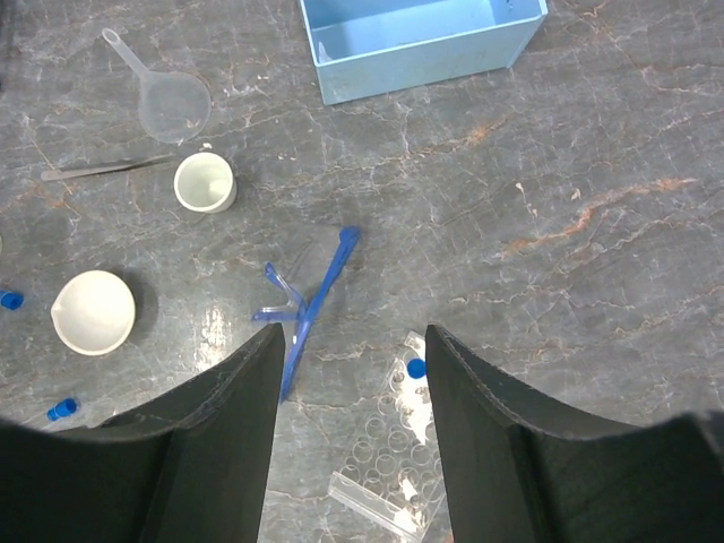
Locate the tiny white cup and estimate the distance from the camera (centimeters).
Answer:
[205,182], 35.4 centimeters

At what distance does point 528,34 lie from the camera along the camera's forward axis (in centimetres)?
33.0

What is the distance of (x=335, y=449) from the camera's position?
35.2 centimetres

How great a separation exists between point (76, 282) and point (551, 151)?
40.2cm

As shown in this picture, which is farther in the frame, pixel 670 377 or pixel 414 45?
pixel 670 377

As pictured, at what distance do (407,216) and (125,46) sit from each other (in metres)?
0.238

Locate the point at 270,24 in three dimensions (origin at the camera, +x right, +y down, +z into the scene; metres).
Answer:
(-0.078, -0.219, 0.388)

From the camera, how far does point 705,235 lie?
0.365 metres

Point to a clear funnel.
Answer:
(170, 102)

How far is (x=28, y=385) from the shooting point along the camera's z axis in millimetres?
359

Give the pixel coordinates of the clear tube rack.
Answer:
(396,453)

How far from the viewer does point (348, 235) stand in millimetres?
359

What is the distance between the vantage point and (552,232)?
367 millimetres

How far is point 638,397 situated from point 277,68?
0.408m

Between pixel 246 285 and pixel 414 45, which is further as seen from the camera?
pixel 246 285

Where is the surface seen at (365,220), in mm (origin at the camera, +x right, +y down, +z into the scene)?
(5, -44, 370)

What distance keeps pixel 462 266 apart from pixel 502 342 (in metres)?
0.070

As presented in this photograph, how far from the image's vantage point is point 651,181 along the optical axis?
1.214ft

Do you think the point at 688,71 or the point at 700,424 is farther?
the point at 688,71

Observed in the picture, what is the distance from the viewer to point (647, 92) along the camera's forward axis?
37.8cm
